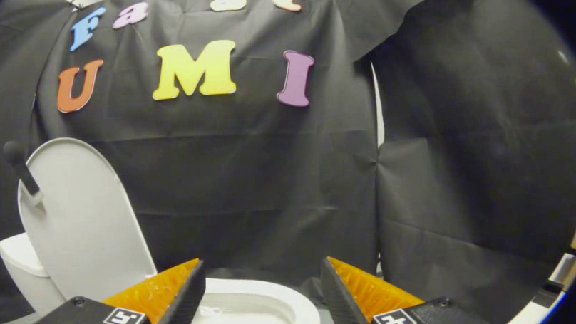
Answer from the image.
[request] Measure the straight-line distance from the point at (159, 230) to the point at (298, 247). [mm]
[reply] Best guess: 716 millimetres.
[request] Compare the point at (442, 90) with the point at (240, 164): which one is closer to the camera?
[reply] The point at (442, 90).
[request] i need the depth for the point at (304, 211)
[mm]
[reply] Maybe 1094 millimetres.
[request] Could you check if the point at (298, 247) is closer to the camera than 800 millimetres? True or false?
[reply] false
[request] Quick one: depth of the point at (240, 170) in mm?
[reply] Approximately 1022 millimetres.
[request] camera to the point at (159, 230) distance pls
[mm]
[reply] 966 millimetres from the camera.
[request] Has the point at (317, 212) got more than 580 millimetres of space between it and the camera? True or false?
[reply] true
